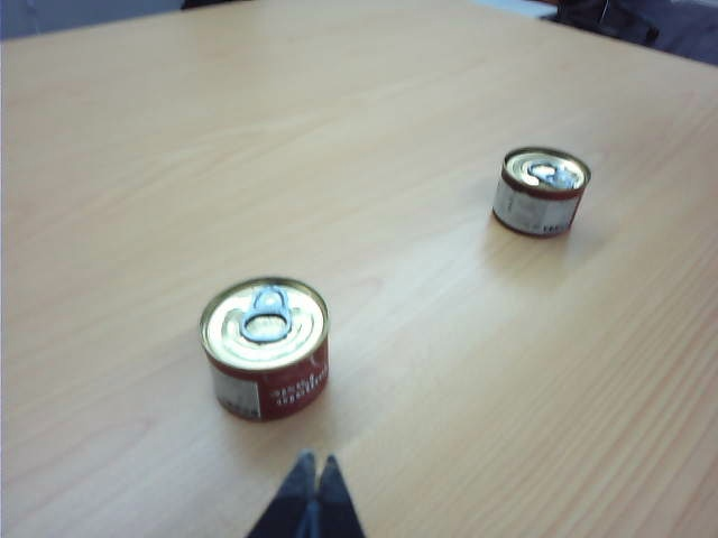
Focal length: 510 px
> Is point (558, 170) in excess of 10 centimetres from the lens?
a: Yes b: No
a
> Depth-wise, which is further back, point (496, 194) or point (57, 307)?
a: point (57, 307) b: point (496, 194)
b
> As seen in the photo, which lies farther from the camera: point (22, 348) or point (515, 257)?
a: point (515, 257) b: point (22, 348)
a
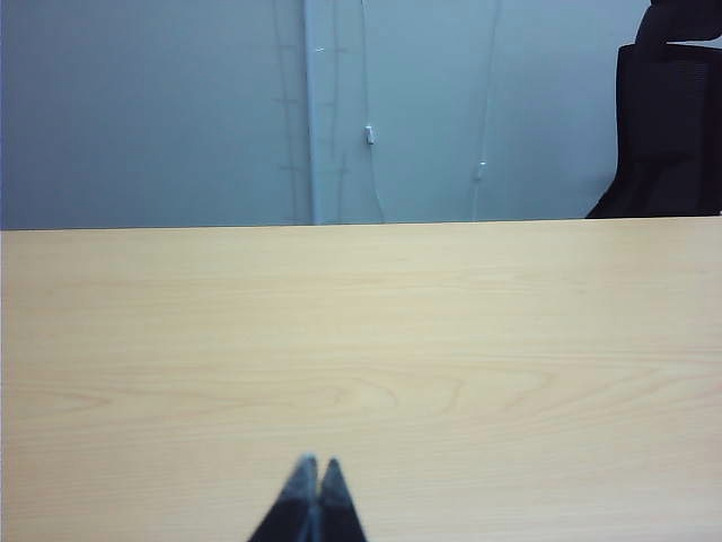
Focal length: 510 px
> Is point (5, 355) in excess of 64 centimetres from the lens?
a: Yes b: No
b
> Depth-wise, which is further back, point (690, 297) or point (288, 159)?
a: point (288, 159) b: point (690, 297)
a
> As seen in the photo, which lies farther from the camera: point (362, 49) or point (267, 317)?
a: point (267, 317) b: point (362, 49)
b
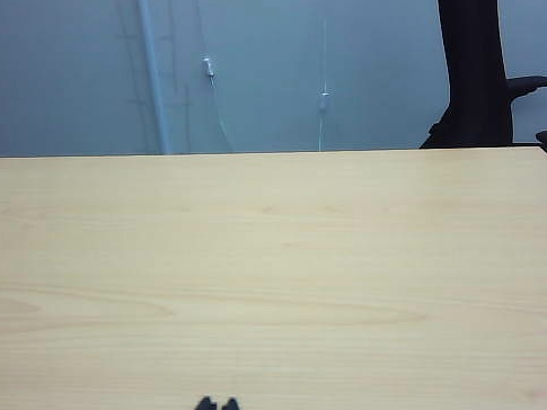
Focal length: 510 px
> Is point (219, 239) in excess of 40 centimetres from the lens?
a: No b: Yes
b
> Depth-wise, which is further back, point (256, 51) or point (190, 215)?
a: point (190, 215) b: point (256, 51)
b
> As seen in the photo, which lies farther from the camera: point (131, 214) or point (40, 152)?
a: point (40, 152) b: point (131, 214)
a
